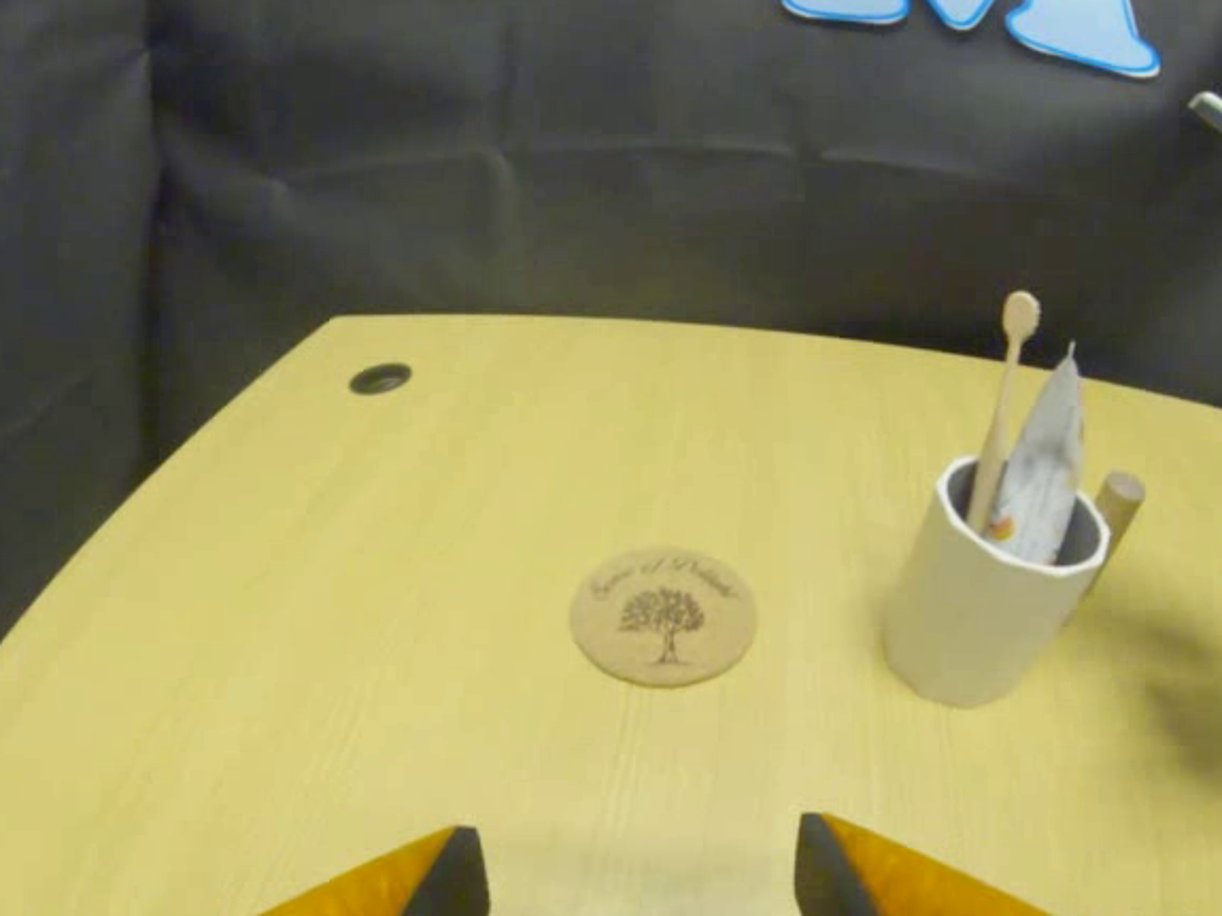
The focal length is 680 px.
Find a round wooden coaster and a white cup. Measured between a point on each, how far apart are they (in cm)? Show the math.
Round wooden coaster: at (659, 606), depth ≈ 45.7 cm
White cup: at (980, 606), depth ≈ 32.0 cm
Difference across the image ≈ 16.4 cm
Depth difference = 45.7 − 32.0 = 13.7 cm
Distance = √(difference across the image² + depth difference²) = √(16.4² + 13.7²) = 21.4 cm
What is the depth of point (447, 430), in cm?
61.9
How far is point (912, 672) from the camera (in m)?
0.388
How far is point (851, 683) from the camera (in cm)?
40.5
